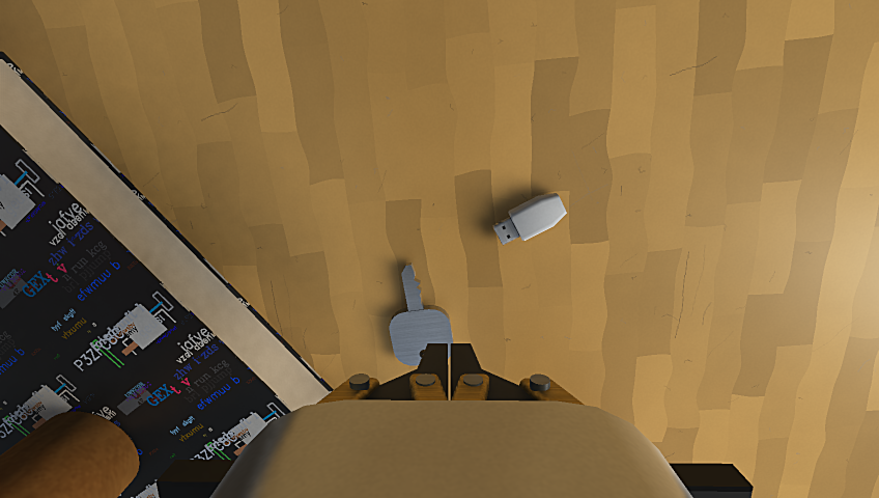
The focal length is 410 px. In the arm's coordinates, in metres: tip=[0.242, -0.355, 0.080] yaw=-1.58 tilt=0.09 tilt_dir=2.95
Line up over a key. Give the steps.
Key: pixel (418, 323)
Where the gripper would land: (450, 310)
Gap right in the image ≈ -0.012 m
Gap up in the image ≈ -0.003 m
Image right, in the arm's axes = (cos(yaw), sin(yaw)) = (cos(-1.58), sin(-1.58)) = (-0.009, -1.000)
Image up, in the arm's axes = (-sin(yaw), cos(yaw)) = (1.000, -0.009)
Move = gap right × image right + gap up × image up = -0.012 × (-0.009, -1.000) + (-0.003) × (1.000, -0.009) = (-0.003, 0.012) m
New position = tip + move = (0.242, -0.355) + (-0.003, 0.012) = (0.239, -0.343) m
Distance to move = √((-0.003)² + 0.012²) = 0.012 m
Lined up already (within 0.02 m)? 0.012 < 0.02, so yes
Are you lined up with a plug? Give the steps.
Plug: pixel (531, 218)
Where the gripper would land: (450, 310)
Gap right in the image ≈ 0.029 m
Gap up in the image ≈ 0.038 m
Image right, in the arm's axes = (cos(yaw), sin(yaw)) = (cos(-1.58), sin(-1.58)) = (-0.009, -1.000)
Image up, in the arm's axes = (-sin(yaw), cos(yaw)) = (1.000, -0.009)
Move = gap right × image right + gap up × image up = 0.029 × (-0.009, -1.000) + 0.038 × (1.000, -0.009) = (0.038, -0.029) m
New position = tip + move = (0.242, -0.355) + (0.038, -0.029) = (0.280, -0.384) m
Distance to move = √(0.038² + (-0.029)²) = 0.048 m
Lined up (within 0.02 m)? 0.048 ≥ 0.02, so no
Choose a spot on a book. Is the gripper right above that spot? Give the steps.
Book: pixel (121, 307)
Where the gripper would land: (450, 310)
Gap right in the image ≈ -0.108 m
Gap up in the image ≈ 0.014 m
Image right, in the arm's axes = (cos(yaw), sin(yaw)) = (cos(-1.58), sin(-1.58)) = (-0.009, -1.000)
Image up, in the arm's axes = (-sin(yaw), cos(yaw)) = (1.000, -0.009)
Move = gap right × image right + gap up × image up = -0.108 × (-0.009, -1.000) + 0.014 × (1.000, -0.009) = (0.015, 0.108) m
New position = tip + move = (0.242, -0.355) + (0.015, 0.108) = (0.257, -0.247) m
Distance to move = √(0.015² + 0.108²) = 0.109 m
Lined up (within 0.02 m)? 0.109 ≥ 0.02, so no
